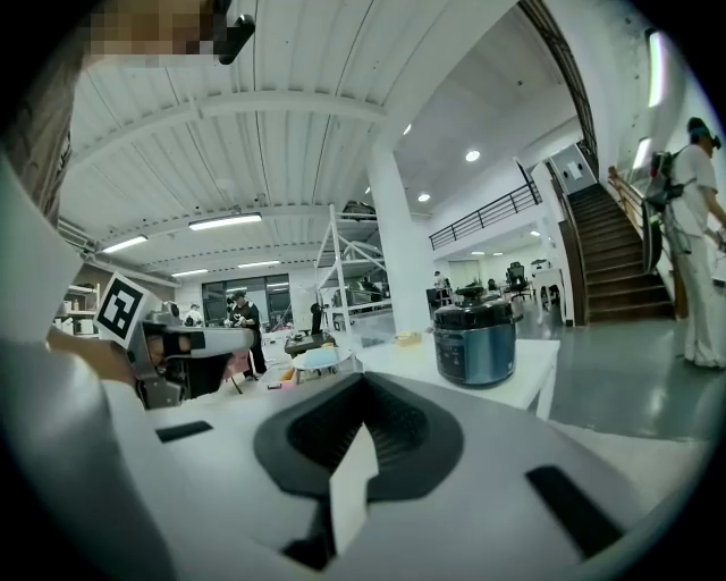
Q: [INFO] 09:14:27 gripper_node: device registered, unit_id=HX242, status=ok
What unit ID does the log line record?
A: The log line records the unit ID HX242.
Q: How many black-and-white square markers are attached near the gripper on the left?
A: Just one
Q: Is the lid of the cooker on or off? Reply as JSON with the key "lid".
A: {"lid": "on"}
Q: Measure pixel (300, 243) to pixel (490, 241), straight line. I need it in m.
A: 6.82 m
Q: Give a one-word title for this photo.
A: Workshop
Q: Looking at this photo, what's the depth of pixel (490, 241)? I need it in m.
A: 5.62 m
